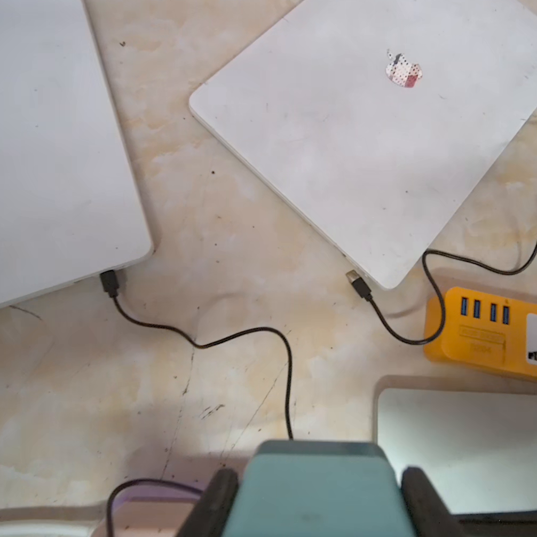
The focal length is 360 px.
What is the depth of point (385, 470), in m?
0.09
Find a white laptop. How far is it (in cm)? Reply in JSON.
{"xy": [373, 104], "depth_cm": 29.6}
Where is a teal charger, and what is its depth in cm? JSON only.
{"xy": [320, 529], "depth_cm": 7.1}
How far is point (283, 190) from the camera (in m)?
0.27
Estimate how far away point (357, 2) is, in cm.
31.7
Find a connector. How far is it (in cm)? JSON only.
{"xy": [355, 278], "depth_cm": 27.3}
